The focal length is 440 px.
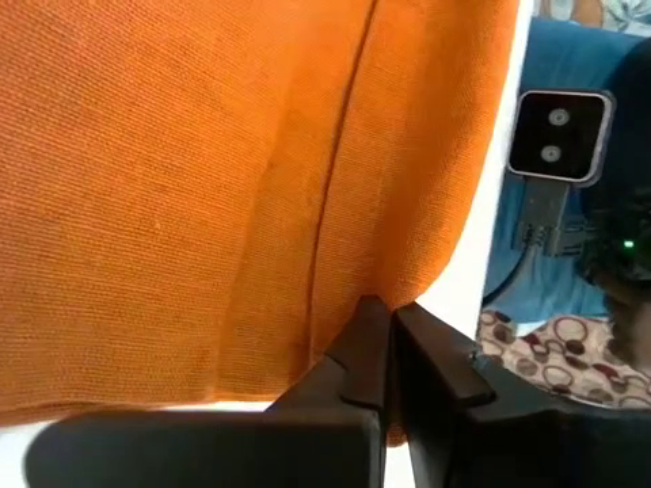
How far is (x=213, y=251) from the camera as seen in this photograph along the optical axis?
0.100 m

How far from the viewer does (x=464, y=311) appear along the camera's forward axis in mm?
238

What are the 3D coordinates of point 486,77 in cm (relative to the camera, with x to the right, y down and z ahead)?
(4.6, -4.7, 12.4)

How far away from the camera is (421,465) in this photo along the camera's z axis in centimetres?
7.8

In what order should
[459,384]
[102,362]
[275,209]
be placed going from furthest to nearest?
1. [275,209]
2. [102,362]
3. [459,384]

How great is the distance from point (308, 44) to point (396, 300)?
69mm

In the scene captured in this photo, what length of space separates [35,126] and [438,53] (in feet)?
0.345

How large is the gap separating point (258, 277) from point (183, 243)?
22 mm

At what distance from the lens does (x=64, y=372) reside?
0.081 m

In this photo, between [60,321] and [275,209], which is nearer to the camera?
[60,321]

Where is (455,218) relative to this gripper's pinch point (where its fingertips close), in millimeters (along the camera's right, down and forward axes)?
(20, -27, 9)

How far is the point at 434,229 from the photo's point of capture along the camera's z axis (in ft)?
0.378

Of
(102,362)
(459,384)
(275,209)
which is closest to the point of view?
(459,384)

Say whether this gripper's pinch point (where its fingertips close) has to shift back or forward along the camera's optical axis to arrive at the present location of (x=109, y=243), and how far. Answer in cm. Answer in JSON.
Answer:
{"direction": "back", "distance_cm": 2.5}

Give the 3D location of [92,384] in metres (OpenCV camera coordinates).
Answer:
(-0.044, 0.027, 0.084)

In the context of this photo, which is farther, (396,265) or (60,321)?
(396,265)

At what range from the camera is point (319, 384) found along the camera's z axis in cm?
6.4

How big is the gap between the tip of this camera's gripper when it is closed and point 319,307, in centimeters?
1.9

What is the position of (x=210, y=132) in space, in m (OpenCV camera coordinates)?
(-0.025, -0.024, 0.096)

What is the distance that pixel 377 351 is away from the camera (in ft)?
0.247

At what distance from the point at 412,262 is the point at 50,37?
0.087m

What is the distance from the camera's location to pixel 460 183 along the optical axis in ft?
0.388

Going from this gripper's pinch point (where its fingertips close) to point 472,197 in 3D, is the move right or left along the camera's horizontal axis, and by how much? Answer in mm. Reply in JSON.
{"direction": "right", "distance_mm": 27}

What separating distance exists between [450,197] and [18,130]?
0.095 metres

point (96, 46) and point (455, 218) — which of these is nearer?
point (96, 46)

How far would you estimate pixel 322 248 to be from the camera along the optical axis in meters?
0.119

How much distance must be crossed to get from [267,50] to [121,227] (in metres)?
0.052
